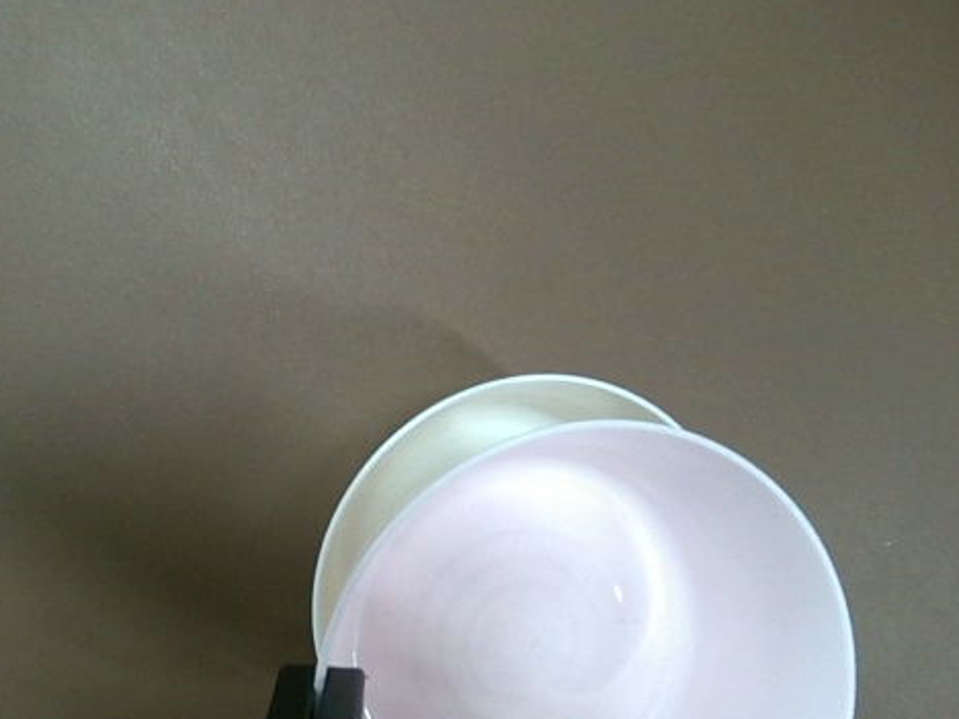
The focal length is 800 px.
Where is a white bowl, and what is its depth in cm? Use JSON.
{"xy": [601, 619], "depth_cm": 20.2}
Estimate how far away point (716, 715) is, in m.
0.185
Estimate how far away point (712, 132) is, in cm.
25.2
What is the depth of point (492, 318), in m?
0.247
